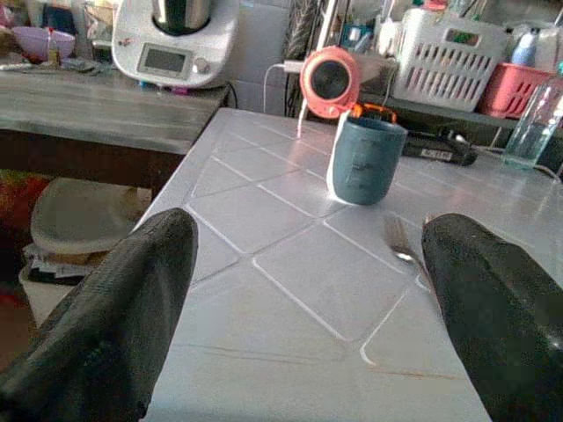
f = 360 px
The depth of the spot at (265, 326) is 21.1 cm.
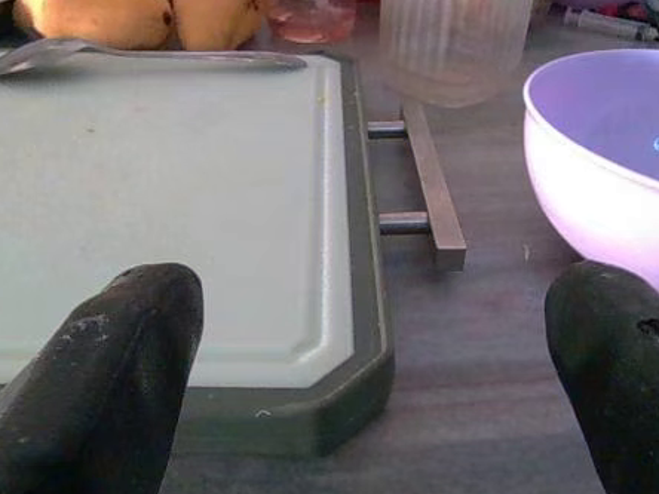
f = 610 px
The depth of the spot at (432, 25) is 33.9 cm.
